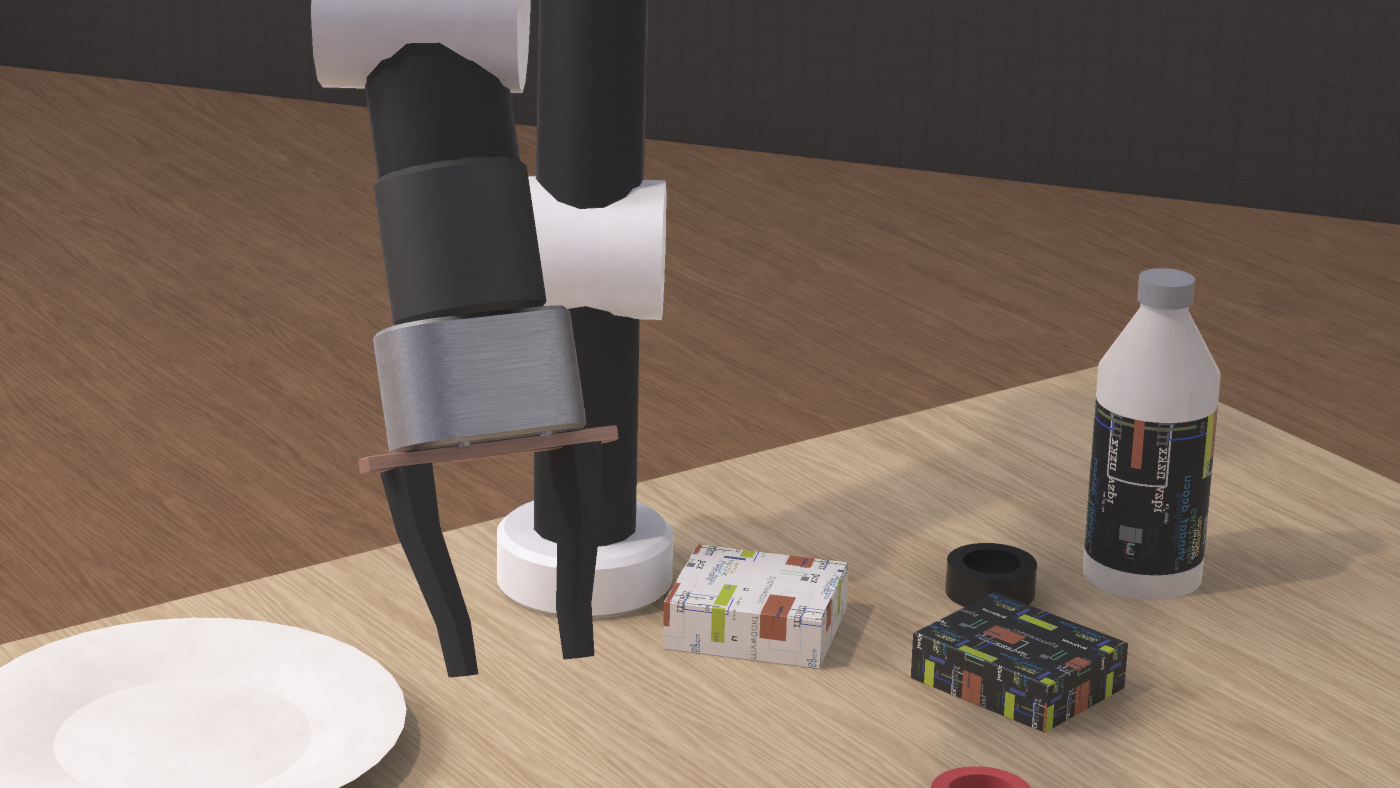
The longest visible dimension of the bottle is 0.18m.
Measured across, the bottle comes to 0.07m.
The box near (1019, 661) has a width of 0.10m.
